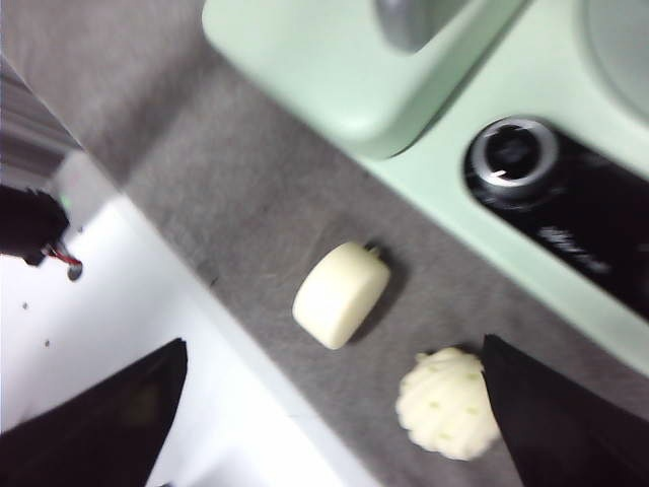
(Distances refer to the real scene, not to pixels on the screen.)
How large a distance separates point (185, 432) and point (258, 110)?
0.828ft

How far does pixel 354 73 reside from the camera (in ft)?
0.766

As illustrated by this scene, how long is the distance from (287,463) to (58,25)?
1.719ft

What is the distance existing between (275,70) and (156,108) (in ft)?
0.680

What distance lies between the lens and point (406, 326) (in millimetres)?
285

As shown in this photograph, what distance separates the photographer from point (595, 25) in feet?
0.639

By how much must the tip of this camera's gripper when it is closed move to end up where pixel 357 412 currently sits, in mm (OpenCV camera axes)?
(14, 77, 164)

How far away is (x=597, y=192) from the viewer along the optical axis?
0.203 m

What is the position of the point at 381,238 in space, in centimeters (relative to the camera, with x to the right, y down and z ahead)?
(3.3, -0.2, 30.3)

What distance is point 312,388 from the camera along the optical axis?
11.87 inches

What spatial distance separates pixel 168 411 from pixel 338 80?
18.2 cm

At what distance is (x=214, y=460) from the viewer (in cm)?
32.0

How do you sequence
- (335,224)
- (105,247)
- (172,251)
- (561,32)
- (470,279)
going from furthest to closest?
1. (105,247)
2. (172,251)
3. (335,224)
4. (470,279)
5. (561,32)

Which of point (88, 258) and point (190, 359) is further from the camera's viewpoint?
point (88, 258)

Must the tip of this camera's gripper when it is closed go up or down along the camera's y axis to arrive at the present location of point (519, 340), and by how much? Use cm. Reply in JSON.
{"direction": "down", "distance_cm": 2.6}

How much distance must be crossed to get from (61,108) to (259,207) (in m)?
0.284

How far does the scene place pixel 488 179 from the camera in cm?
21.0

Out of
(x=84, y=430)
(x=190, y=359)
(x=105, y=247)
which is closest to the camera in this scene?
(x=84, y=430)

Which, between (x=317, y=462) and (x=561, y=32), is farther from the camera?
(x=317, y=462)

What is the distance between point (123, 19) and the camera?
46.8 cm

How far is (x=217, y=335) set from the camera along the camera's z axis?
34.0 cm

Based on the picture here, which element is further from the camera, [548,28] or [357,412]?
[357,412]

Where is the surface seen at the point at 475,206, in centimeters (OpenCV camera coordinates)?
(7.0, -1.8, 22.5)

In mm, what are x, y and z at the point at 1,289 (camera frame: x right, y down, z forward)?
(-331, 48, 458)

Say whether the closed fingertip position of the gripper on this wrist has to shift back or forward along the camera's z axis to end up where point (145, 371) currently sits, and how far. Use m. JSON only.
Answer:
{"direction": "back", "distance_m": 0.023}

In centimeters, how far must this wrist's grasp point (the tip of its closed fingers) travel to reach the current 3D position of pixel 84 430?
6.2

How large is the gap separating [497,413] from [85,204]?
42.6 cm
